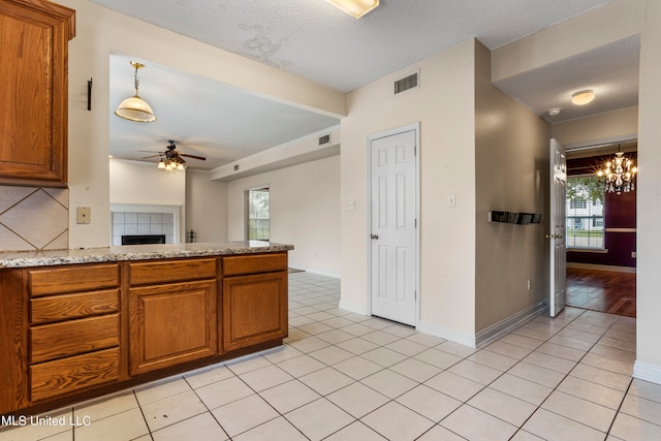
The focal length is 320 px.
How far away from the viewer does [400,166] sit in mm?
3441

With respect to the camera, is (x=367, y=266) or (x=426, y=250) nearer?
(x=426, y=250)

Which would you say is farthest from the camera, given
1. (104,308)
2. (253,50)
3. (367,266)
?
(367,266)

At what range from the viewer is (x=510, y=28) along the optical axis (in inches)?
106

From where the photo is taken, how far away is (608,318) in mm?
3625

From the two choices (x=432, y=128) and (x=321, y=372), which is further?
(x=432, y=128)

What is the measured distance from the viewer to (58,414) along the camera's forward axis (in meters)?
1.81

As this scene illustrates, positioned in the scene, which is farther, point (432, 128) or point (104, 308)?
point (432, 128)

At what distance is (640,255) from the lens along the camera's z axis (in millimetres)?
2289

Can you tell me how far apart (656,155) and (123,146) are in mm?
7590

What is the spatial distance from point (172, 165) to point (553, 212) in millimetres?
5811

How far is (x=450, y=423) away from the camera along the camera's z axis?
68.4 inches

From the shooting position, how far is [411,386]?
214 cm

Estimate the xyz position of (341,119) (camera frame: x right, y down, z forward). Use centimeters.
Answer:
(14, -128, 410)

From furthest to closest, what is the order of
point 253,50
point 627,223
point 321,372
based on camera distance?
point 627,223 > point 253,50 > point 321,372

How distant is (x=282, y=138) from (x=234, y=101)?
6.22 ft

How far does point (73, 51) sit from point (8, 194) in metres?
1.05

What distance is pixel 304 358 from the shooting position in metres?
2.59

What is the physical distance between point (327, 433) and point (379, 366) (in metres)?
0.87

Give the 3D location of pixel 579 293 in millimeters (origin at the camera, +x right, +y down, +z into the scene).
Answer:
(3762, 1106, 4898)

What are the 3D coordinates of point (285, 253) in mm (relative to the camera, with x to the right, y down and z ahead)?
(-391, 287, 2824)

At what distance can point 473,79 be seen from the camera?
2.83 meters

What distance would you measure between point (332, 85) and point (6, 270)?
326cm
